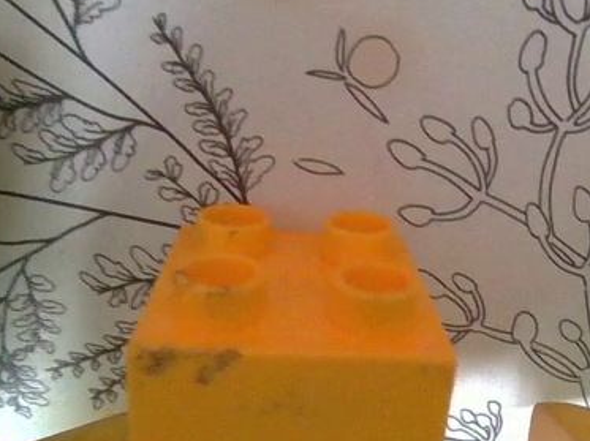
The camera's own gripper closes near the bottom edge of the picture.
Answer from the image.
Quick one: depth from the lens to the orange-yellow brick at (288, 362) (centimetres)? 5.8 cm
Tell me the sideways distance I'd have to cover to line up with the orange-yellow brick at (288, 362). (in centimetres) left 0.7 cm
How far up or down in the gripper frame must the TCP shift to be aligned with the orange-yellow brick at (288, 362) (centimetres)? up 3.3 cm
